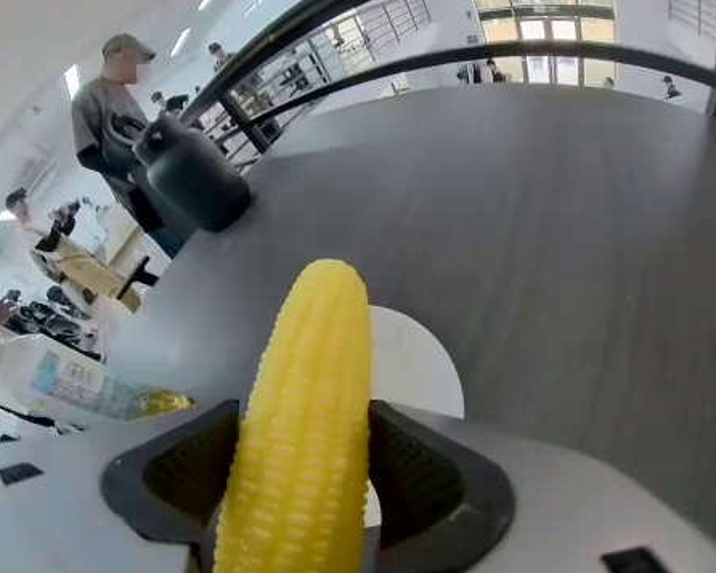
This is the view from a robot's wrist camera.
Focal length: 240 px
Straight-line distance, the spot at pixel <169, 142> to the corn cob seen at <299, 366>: 16.0 inches.
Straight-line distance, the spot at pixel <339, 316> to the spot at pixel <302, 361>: 0.9 inches.
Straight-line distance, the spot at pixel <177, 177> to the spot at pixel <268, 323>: 11.8 inches.
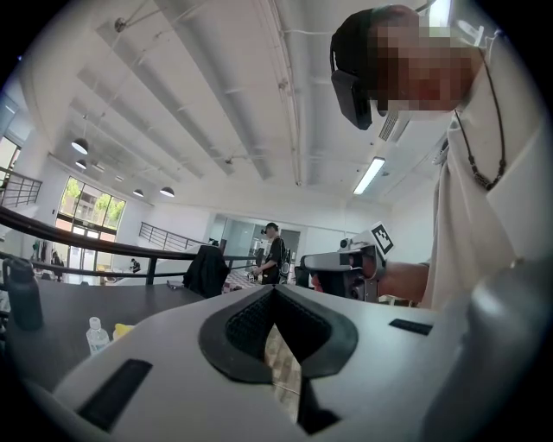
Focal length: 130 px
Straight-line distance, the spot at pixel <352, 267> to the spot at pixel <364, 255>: 1.4 inches.
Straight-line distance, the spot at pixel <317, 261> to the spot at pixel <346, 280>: 2.6 inches.
